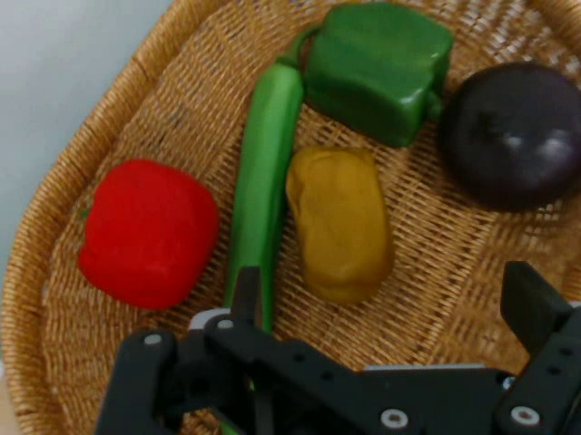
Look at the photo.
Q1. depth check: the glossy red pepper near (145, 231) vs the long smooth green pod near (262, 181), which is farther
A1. long smooth green pod

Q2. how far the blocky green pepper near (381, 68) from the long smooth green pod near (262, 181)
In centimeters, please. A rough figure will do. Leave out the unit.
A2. 9

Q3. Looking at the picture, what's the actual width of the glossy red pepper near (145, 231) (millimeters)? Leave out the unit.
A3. 64

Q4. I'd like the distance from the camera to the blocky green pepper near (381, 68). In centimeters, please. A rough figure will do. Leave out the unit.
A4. 30

